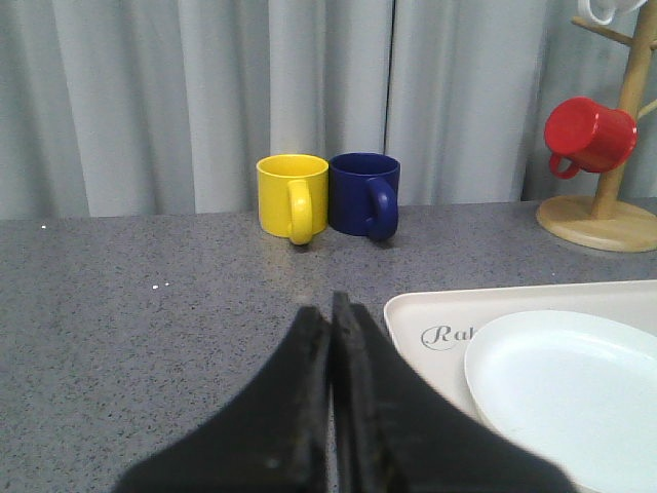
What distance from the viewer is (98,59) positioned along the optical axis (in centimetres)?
59.3

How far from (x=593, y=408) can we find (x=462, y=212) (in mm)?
356

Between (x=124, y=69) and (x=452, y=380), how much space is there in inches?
20.01

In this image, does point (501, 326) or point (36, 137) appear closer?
point (501, 326)

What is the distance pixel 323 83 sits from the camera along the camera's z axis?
0.649m

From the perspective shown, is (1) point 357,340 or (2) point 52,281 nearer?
(1) point 357,340

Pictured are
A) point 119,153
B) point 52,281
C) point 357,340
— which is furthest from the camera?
point 119,153

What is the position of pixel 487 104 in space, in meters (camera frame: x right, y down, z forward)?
(0.206, -0.156, 0.660)

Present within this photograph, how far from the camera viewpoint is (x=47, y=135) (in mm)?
661

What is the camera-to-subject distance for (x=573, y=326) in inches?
17.02

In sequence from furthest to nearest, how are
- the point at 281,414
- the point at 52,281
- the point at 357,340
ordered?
the point at 52,281, the point at 357,340, the point at 281,414

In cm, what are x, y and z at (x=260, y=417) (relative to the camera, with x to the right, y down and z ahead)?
(-1.0, 2.7, 7.2)

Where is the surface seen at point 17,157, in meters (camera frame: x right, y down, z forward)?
(-0.399, -0.084, 0.650)

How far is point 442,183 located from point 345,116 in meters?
0.174

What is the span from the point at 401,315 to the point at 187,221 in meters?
0.330

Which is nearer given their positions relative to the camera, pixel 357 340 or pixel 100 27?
pixel 357 340

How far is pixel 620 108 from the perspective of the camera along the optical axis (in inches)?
23.06

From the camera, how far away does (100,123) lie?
2.040 feet

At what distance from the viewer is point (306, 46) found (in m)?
0.611

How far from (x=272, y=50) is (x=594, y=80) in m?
0.425

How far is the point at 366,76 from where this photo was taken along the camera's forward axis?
0.626 m

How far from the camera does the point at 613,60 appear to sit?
659 millimetres

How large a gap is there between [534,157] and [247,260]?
432mm
